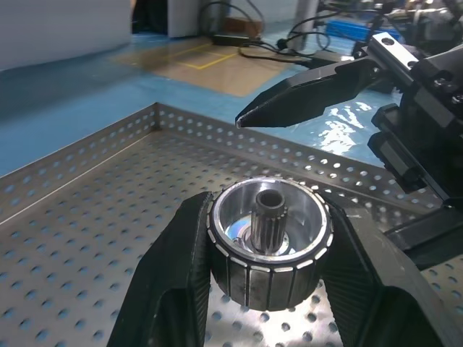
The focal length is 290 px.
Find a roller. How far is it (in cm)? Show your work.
Pixel: (269, 244)
Edge pixels: (270, 177), (270, 310)
Size in the image = 310 - 177 = 133 px
Real size ≈ 4.1 cm
Depth = focal length * real size / size in the image = 290 * 4.1 / 133 = 8.9 cm
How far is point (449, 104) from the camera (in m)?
0.11
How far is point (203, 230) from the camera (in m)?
0.08
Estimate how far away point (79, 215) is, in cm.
25.2
